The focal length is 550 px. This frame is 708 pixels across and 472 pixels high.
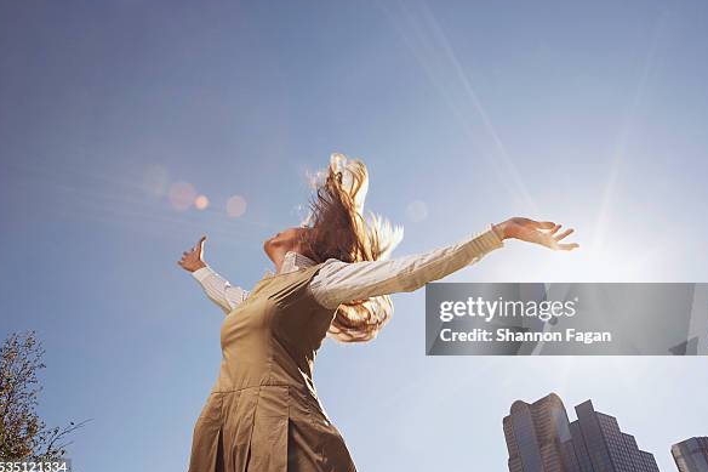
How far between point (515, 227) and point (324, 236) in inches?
39.9

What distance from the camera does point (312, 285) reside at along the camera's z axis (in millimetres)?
2242

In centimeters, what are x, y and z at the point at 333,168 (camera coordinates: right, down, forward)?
(-11, -36, 291)

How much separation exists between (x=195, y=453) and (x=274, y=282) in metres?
0.75

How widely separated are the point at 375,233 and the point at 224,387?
3.51 feet

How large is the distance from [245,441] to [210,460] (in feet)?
0.63

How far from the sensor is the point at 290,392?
2.08 meters

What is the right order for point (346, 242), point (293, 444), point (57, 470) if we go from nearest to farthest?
point (293, 444), point (346, 242), point (57, 470)

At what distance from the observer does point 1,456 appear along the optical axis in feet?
52.9

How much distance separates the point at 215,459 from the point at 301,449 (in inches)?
14.9

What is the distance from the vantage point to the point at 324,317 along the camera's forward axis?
2.33 metres

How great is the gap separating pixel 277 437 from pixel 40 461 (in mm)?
18408

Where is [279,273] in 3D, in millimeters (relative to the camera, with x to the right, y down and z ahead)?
(-347, 176, 2550)

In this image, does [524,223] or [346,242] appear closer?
[524,223]

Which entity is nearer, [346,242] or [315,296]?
[315,296]

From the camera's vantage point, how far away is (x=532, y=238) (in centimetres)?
197

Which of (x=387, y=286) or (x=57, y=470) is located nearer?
(x=387, y=286)

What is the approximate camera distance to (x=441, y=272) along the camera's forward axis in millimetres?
1953

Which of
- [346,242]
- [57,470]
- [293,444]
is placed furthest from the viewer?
[57,470]

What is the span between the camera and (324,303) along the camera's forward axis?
225 centimetres

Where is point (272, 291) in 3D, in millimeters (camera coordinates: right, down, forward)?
(-344, 235, 2300)

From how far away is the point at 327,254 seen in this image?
265 centimetres

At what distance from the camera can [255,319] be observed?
2.22 m
